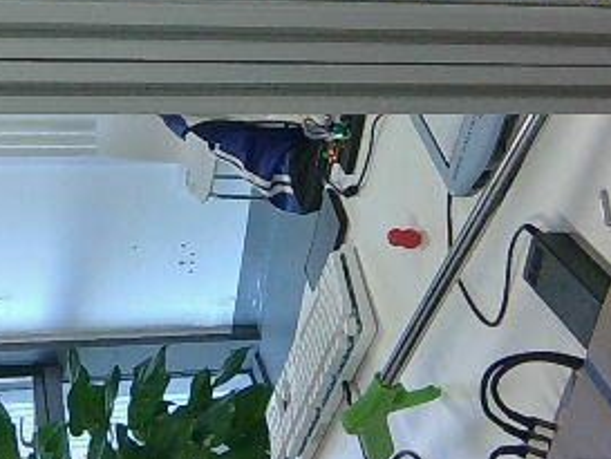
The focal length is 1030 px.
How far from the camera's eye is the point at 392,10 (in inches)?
20.79

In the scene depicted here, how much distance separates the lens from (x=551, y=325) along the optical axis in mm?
923

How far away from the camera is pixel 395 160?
121.8 centimetres

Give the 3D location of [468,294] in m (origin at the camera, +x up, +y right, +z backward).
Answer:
(-0.062, 0.158, -1.059)

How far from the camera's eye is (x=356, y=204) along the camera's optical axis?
4.390 feet

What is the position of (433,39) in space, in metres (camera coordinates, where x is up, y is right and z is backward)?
(0.099, 0.066, -0.543)

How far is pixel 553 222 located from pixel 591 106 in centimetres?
32.7

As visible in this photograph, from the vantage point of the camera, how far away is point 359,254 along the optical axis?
4.410 feet

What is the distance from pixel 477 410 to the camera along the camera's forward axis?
1.064m

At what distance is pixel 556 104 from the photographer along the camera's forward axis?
0.582 metres

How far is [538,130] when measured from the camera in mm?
853

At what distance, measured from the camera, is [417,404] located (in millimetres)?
1141

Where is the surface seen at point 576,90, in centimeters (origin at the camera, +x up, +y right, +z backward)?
(7.6, 14.6, -58.1)
